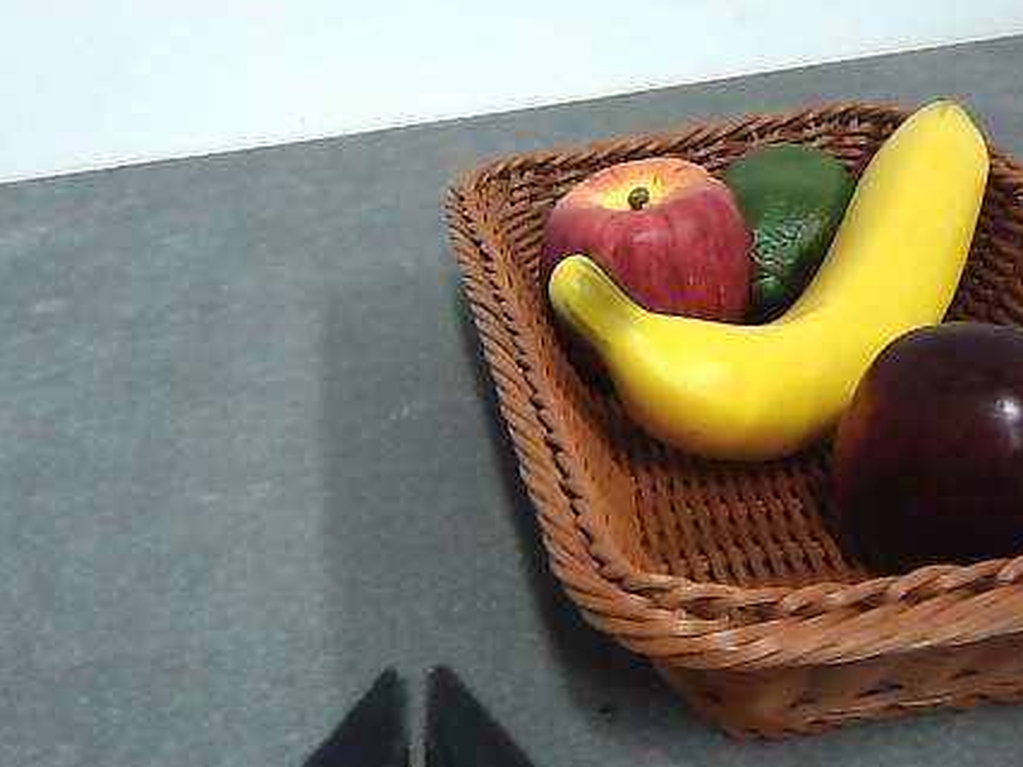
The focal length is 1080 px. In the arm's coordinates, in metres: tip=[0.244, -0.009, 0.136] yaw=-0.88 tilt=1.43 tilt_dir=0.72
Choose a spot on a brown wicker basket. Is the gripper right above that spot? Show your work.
Brown wicker basket: pixel (712, 564)
Where the gripper would land: below the picture
Offset right in the picture ~ 0.065 m
Offset up in the picture ~ 0.150 m
Picture right, in the arm's axes = (cos(yaw), sin(yaw)) = (cos(-0.88), sin(-0.88)) = (0.637, -0.771)
Picture up, in the arm's axes = (-sin(yaw), cos(yaw)) = (0.771, 0.637)
Move = offset right * picture right + offset up * picture up = 0.065 * (0.637, -0.771) + 0.150 * (0.771, 0.637) = (0.157, 0.045) m
Target = tip + move = (0.244, -0.009) + (0.157, 0.045) = (0.401, 0.036) m
Distance to move = sqrt(0.157**2 + 0.045**2) = 0.163 m
Lined up (within 0.02 m)? 0.163 >= 0.02, so no
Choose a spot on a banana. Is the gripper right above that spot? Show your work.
Banana: pixel (717, 389)
Where the gripper would land: below the picture
Offset right in the picture ~ 0.072 m
Offset up in the picture ~ 0.175 m
Picture right, in the arm's axes = (cos(yaw), sin(yaw)) = (cos(-0.88), sin(-0.88)) = (0.637, -0.771)
Picture up, in the arm's axes = (-sin(yaw), cos(yaw)) = (0.771, 0.637)
Move = offset right * picture right + offset up * picture up = 0.072 * (0.637, -0.771) + 0.175 * (0.771, 0.637) = (0.181, 0.056) m
Target = tip + move = (0.244, -0.009) + (0.181, 0.056) = (0.425, 0.047) m
Distance to move = sqrt(0.181**2 + 0.056**2) = 0.189 m
Lined up (within 0.02 m)? 0.189 >= 0.02, so no
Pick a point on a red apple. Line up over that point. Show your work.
Red apple: pixel (971, 432)
Where the gripper would land: below the picture
Offset right in the picture ~ 0.118 m
Offset up in the picture ~ 0.126 m
Picture right, in the arm's axes = (cos(yaw), sin(yaw)) = (cos(-0.88), sin(-0.88)) = (0.637, -0.771)
Picture up, in the arm's axes = (-sin(yaw), cos(yaw)) = (0.771, 0.637)
Move = offset right * picture right + offset up * picture up = 0.118 * (0.637, -0.771) + 0.126 * (0.771, 0.637) = (0.172, -0.011) m
Target = tip + move = (0.244, -0.009) + (0.172, -0.011) = (0.416, -0.020) m
Distance to move = sqrt(0.172**2 + (-0.011)**2) = 0.172 m
Lined up already (within 0.02 m)? 0.172 >= 0.02, so no
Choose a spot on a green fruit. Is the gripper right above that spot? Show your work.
Green fruit: pixel (791, 188)
Where the gripper would land: below the picture
Offset right in the picture ~ 0.123 m
Offset up in the picture ~ 0.282 m
Picture right, in the arm's axes = (cos(yaw), sin(yaw)) = (cos(-0.88), sin(-0.88)) = (0.637, -0.771)
Picture up, in the arm's axes = (-sin(yaw), cos(yaw)) = (0.771, 0.637)
Move = offset right * picture right + offset up * picture up = 0.123 * (0.637, -0.771) + 0.282 * (0.771, 0.637) = (0.296, 0.085) m
Target = tip + move = (0.244, -0.009) + (0.296, 0.085) = (0.540, 0.076) m
Distance to move = sqrt(0.296**2 + 0.085**2) = 0.308 m
Lined up (within 0.02 m)? 0.308 >= 0.02, so no
